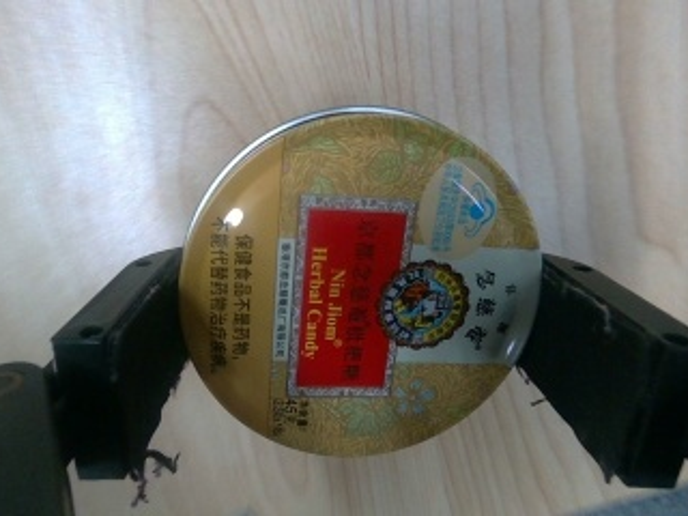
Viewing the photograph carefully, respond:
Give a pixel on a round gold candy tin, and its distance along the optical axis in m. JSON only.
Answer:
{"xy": [364, 317], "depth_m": 0.086}

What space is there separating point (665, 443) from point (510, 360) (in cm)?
2.7

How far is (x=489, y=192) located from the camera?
0.273 ft

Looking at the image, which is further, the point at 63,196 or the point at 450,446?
the point at 450,446

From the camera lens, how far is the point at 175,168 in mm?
119

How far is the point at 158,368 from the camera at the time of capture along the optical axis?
78 mm

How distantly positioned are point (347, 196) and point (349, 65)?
0.056 metres

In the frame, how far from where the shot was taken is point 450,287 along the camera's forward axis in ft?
0.285

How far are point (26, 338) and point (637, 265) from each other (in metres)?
0.185

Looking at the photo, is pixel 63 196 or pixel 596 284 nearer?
pixel 596 284

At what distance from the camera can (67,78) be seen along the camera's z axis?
0.108 m

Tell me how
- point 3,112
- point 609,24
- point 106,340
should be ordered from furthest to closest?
1. point 609,24
2. point 3,112
3. point 106,340

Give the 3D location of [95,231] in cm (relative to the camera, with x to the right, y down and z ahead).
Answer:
(-6.7, -0.7, 12.0)

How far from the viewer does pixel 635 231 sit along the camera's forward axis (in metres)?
0.149

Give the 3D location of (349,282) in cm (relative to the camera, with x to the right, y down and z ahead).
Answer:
(0.1, 0.4, 8.4)

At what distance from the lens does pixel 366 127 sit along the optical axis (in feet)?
0.252

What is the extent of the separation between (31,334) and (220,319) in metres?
0.079

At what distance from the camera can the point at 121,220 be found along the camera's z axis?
4.75 inches
